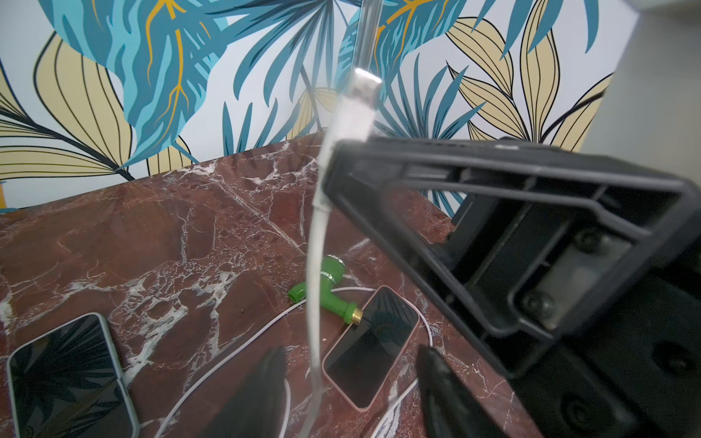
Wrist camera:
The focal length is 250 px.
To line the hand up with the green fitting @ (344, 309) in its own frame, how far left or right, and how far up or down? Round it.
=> 1 cm left, then 17 cm down
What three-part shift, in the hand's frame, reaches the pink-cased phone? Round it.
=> 1 cm right, then 23 cm down, then 10 cm forward
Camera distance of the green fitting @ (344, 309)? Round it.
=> 33 cm
